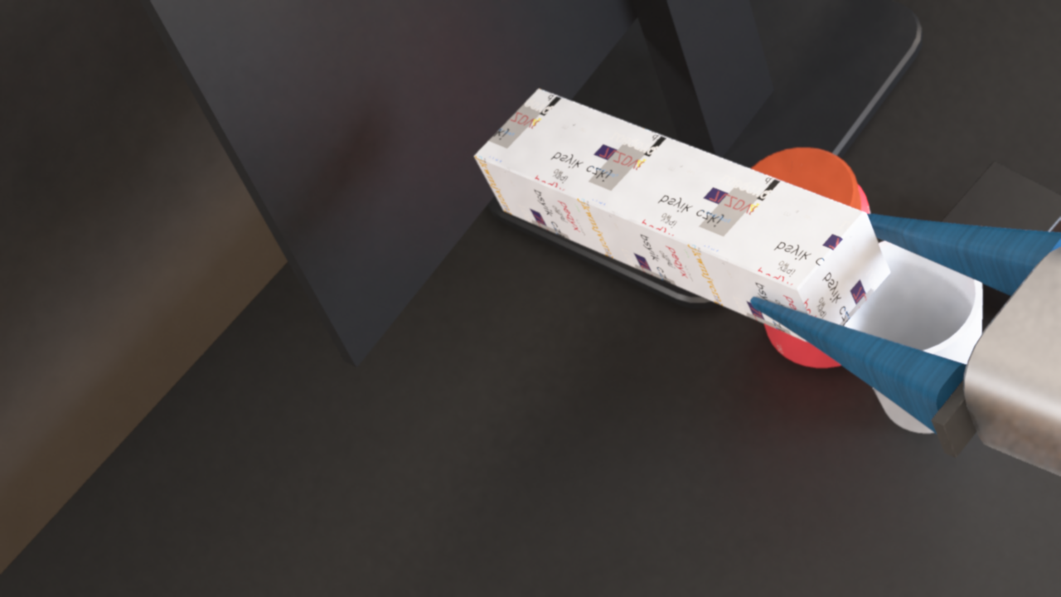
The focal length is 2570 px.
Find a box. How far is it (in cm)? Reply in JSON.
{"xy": [682, 212], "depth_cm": 103.9}
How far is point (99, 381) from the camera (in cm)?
145.2
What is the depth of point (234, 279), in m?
1.505
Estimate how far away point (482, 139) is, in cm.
124.6
